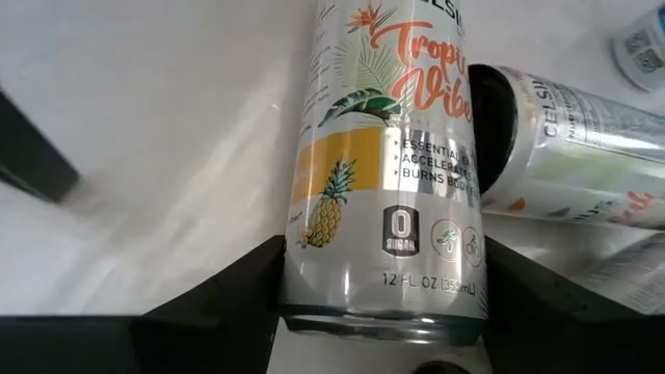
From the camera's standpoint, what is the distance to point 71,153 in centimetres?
11.4

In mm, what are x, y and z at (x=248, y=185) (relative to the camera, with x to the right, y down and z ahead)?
(-34, -2, 134)

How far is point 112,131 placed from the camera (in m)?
0.121

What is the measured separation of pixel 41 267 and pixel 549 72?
301 mm

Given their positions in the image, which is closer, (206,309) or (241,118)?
(206,309)

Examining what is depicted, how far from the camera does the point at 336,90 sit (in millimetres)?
99

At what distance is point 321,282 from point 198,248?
0.060 metres

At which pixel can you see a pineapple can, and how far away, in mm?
(383, 178), 84 mm

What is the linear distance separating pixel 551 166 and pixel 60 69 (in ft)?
0.584

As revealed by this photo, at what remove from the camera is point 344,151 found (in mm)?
89

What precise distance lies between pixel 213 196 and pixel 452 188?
87 millimetres

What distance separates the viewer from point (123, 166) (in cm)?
11.9

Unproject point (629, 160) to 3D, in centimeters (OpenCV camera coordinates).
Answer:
(10.7, -1.1, 12.1)

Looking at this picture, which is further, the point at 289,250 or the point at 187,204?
the point at 187,204

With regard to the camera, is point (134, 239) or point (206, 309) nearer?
point (206, 309)

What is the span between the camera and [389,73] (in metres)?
0.095

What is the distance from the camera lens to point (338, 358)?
4.90 inches

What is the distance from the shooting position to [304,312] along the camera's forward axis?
7.9cm
